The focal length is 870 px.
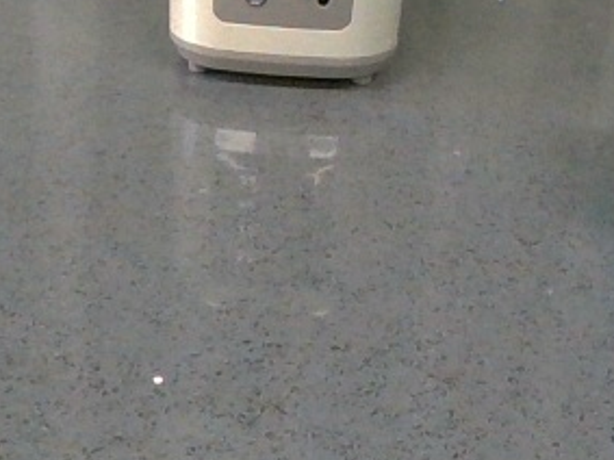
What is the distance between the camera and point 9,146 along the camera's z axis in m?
0.47

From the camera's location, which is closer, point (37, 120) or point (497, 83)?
point (37, 120)

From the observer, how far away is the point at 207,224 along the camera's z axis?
1.367ft

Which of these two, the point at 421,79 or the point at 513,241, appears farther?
the point at 421,79

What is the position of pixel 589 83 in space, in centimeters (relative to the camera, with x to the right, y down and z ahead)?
(19.4, -10.1, 61.0)

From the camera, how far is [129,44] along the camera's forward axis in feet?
2.03

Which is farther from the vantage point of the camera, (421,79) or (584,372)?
(421,79)

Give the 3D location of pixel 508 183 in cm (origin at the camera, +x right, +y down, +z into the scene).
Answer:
(10.8, -2.5, 47.5)

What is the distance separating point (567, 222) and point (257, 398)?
8.06 inches

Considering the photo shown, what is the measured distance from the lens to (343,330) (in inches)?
14.00

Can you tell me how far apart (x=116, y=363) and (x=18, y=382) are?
0.04 m

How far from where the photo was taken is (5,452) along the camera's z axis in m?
0.28

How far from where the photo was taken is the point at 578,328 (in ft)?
1.21

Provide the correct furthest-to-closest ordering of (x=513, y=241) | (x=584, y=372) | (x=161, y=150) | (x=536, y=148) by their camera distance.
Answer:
1. (x=536, y=148)
2. (x=161, y=150)
3. (x=513, y=241)
4. (x=584, y=372)

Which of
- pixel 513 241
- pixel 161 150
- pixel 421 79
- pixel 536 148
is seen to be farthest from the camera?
pixel 421 79

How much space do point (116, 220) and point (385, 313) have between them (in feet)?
0.46

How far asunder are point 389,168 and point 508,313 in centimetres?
13.4

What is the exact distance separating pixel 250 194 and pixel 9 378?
0.556 feet

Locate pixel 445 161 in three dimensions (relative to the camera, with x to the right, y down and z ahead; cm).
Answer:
(7.7, -3.8, 49.1)

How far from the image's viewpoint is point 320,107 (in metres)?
0.54

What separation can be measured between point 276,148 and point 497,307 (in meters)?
0.17

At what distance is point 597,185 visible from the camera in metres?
0.48

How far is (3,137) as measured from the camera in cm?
48.2
